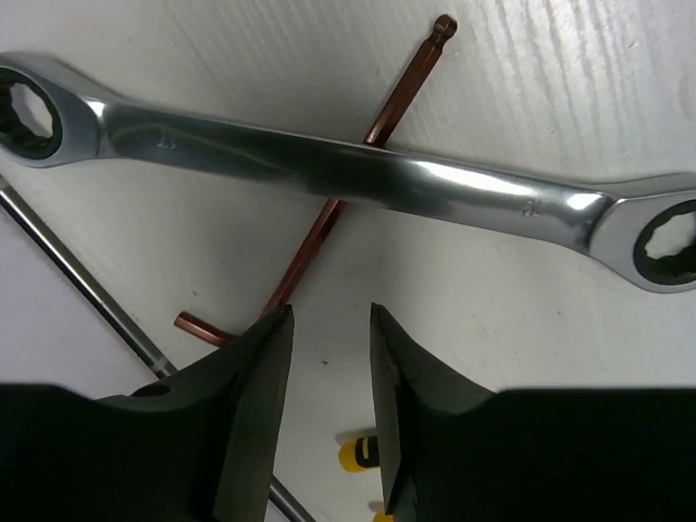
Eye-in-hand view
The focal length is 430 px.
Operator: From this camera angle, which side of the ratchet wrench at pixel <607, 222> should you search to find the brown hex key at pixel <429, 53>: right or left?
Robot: left
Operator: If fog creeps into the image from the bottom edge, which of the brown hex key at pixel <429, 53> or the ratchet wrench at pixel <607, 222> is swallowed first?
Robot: the ratchet wrench
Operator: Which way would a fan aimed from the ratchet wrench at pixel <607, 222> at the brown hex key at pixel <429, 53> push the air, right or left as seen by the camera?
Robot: left
